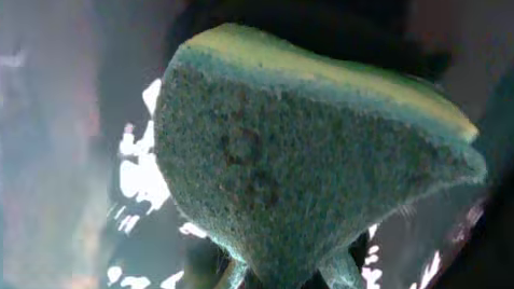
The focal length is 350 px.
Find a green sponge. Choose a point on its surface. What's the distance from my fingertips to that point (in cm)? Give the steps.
Where the fingertips would meet: pixel (278, 282), depth ≈ 9.5 cm
Green sponge: pixel (308, 139), depth ≈ 7.0 cm
Forward = object depth - fingertip depth = 7.0 - 9.5 = -2.5 cm
Right of the fingertips ≈ 0.6 cm
Down from the fingertips ≈ -3.7 cm
Straight-line distance = sqrt(forward^2 + right^2 + down^2) = sqrt((-2.5)^2 + 0.6^2 + (-3.7)^2) = 4.5 cm
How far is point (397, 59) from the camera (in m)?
0.091
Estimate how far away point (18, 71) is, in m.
0.096
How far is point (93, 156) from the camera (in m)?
0.109
